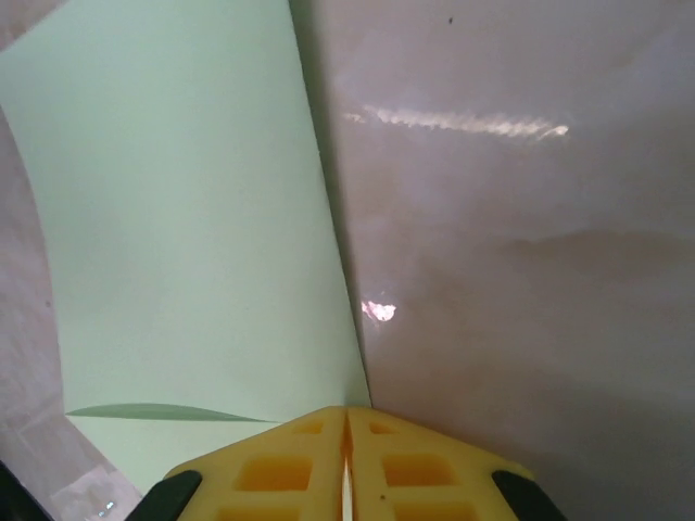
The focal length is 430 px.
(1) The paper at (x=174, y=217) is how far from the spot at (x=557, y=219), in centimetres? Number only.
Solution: 9
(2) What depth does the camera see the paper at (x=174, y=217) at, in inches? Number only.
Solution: 4
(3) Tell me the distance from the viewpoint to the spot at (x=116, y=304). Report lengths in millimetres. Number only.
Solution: 134
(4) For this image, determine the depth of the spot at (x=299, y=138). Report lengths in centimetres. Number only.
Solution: 8
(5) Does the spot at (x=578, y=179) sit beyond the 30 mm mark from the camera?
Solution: yes
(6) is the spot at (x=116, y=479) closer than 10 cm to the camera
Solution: no
